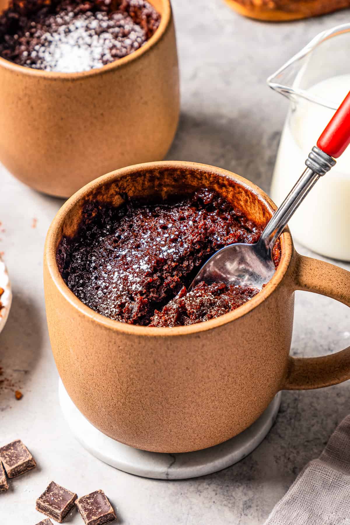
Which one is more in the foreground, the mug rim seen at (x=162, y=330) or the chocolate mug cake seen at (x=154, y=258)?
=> the mug rim
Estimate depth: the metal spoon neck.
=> about 35.2 cm
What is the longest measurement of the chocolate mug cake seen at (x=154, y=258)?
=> about 9.0 cm
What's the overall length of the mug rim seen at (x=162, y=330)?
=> about 9.1 cm
